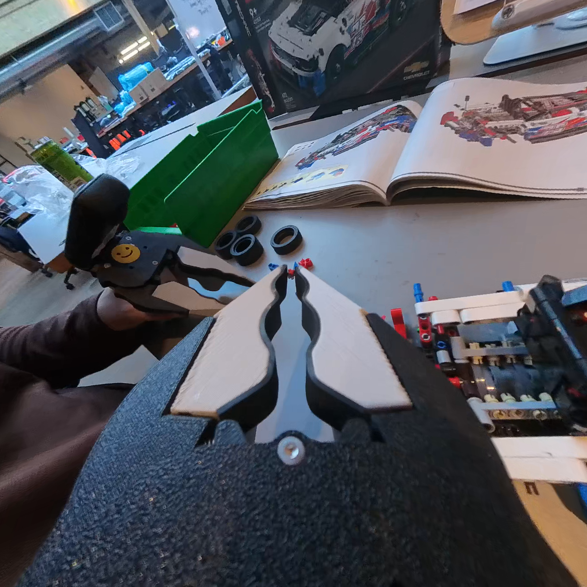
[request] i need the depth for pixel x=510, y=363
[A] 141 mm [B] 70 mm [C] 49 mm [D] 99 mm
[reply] A
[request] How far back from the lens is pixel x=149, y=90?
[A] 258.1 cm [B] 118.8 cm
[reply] A
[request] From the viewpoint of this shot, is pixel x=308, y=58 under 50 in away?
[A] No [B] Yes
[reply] B
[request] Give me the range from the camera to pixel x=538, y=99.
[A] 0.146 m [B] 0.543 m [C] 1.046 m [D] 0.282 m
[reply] D
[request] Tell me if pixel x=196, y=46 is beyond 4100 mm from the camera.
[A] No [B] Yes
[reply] A
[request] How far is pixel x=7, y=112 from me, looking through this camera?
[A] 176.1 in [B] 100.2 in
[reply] A
